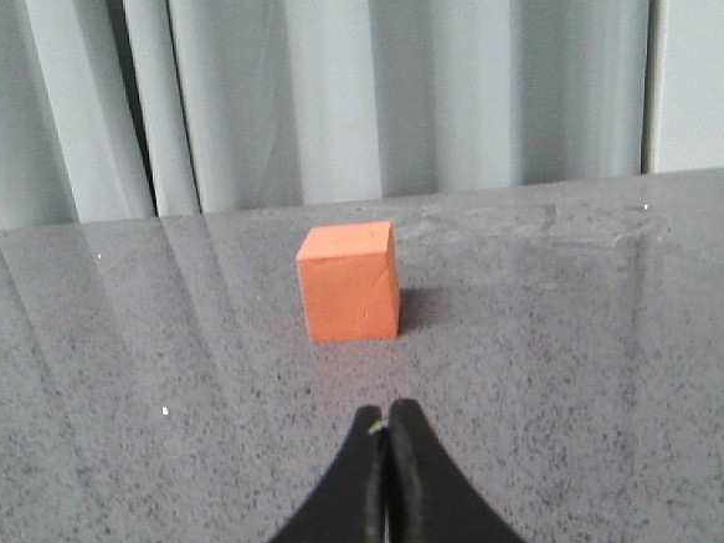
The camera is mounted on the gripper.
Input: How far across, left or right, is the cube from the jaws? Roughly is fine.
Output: left by 1 in
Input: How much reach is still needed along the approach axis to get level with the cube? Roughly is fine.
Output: 11 in
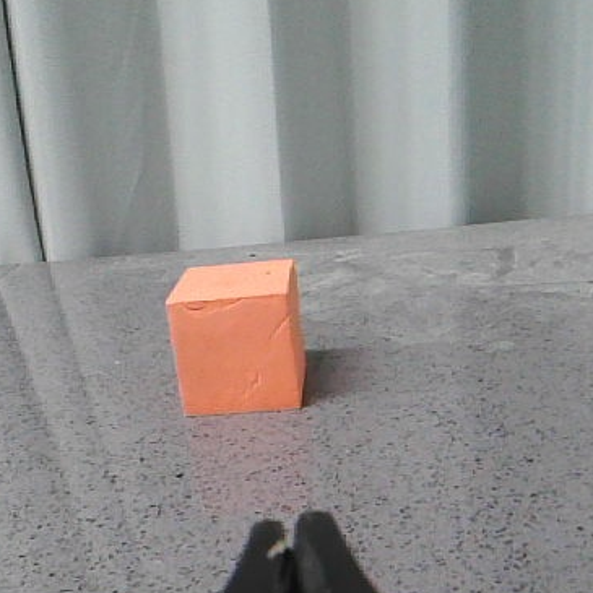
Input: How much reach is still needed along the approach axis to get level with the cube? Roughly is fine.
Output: 11 in
